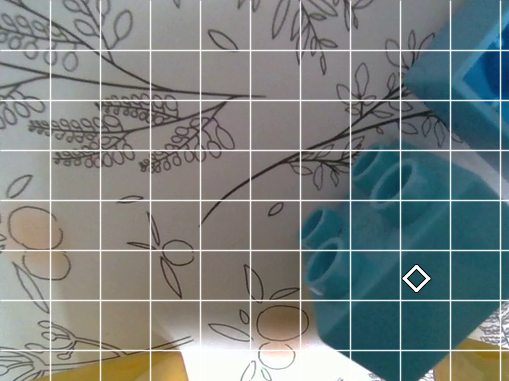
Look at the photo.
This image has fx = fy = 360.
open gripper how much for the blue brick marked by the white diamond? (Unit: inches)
I'd say 1.2 in.
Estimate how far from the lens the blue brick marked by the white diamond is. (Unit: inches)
About 2.0 in from the camera.
